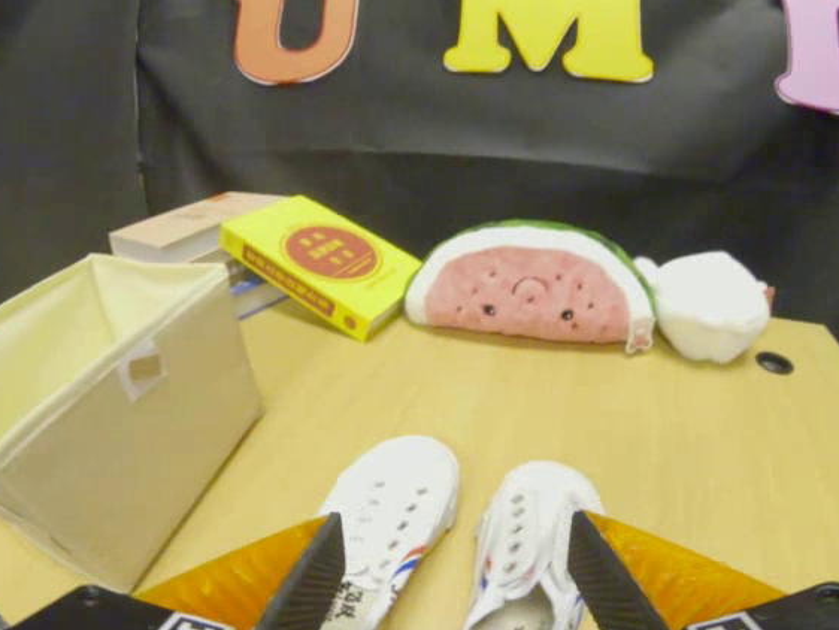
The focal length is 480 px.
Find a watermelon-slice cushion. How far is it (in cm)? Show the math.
Location: (526, 278)
Edge pixels: (423, 265), (649, 294)
Span in pixels = √((649 − 423)² + (294 − 265)²) = 228 px
Physical span ≈ 26.4 cm
Distance = focal length × physical span ÷ span in pixels = 480 × 26.4 ÷ 228 = 55.6 cm
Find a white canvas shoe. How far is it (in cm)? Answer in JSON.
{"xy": [526, 606], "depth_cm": 19.5}
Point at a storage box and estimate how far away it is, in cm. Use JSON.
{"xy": [81, 400], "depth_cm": 18.5}
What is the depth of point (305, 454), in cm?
36.3
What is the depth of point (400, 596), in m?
0.244
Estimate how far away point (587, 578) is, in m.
0.118
